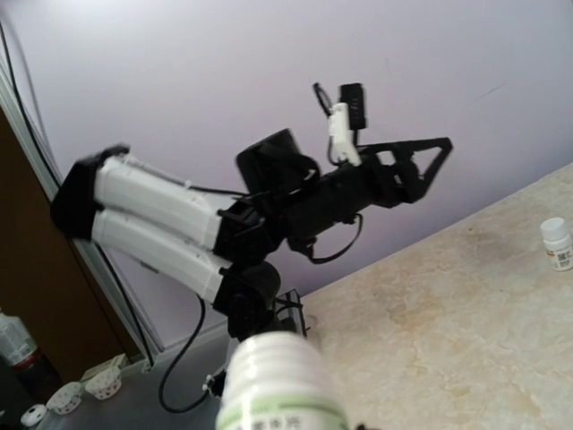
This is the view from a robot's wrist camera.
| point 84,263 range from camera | 80.1 centimeters |
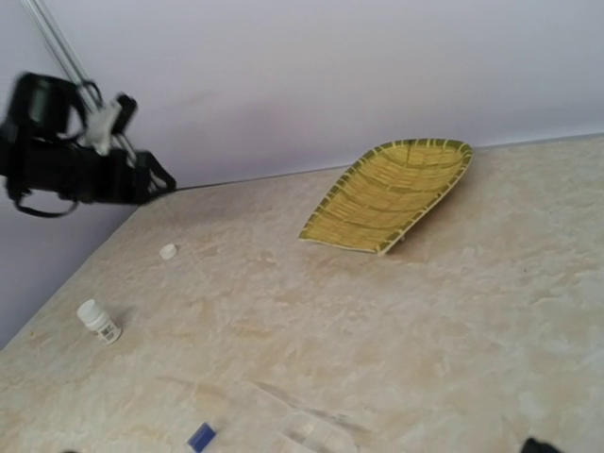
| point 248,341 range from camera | 49.7 centimeters |
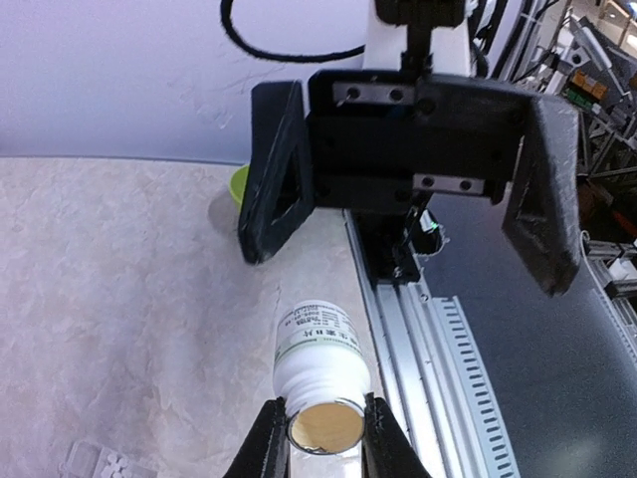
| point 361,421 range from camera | 7.8 centimeters |
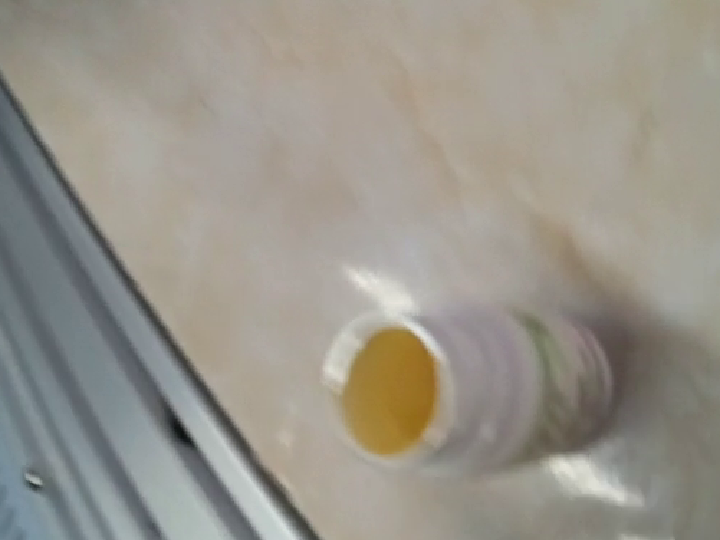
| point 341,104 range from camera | 18.3 centimeters |
